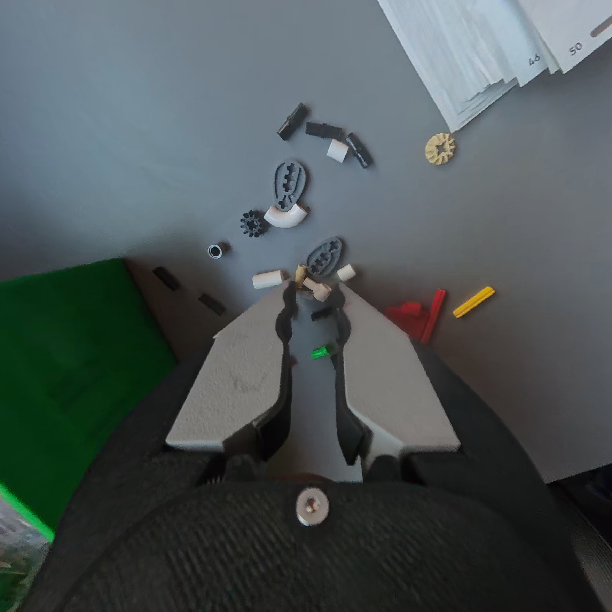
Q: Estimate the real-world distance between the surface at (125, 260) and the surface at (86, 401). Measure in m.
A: I get 0.081m.
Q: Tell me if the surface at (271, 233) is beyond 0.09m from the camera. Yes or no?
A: yes
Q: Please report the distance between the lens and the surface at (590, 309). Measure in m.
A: Maybe 0.152m.
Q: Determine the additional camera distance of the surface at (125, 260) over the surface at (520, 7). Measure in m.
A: Looks like 0.065m.
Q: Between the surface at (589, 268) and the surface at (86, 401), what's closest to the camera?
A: The surface at (86, 401) is closer to the camera.
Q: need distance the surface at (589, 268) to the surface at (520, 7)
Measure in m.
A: 0.122m or so.
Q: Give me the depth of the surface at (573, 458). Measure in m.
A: That's 0.194m.
